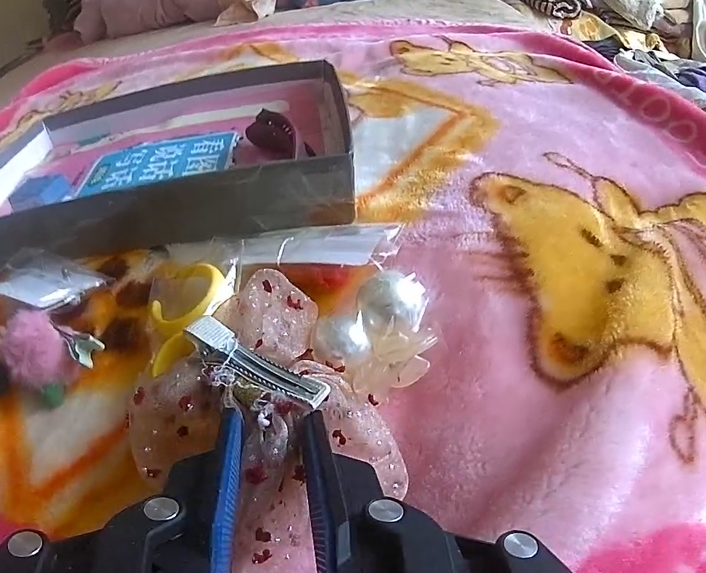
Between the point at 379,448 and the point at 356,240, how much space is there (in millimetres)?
95

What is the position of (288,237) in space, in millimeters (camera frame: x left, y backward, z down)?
(30, -206, -23)

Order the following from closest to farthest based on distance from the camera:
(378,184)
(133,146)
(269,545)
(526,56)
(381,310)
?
1. (269,545)
2. (381,310)
3. (378,184)
4. (133,146)
5. (526,56)

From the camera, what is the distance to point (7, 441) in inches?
5.56

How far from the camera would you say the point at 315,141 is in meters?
0.32

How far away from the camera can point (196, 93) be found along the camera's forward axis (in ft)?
1.25

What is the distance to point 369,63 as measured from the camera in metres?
0.49

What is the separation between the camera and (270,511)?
11.1 cm

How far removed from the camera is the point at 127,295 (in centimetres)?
20.1

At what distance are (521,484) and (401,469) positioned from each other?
39 millimetres

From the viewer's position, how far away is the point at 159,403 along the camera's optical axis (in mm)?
121

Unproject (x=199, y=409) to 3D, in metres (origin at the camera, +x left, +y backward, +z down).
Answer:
(0.044, -0.121, 0.036)

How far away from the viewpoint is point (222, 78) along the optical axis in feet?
1.24

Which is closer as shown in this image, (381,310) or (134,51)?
(381,310)

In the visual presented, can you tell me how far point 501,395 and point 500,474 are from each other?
0.03 m

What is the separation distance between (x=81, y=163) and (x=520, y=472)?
1.300 ft

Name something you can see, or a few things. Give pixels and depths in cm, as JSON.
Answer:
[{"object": "silver clip", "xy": [257, 379], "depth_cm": 12.2}, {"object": "blanket", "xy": [601, 382], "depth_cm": 14.0}]

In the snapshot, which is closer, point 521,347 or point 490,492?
point 490,492
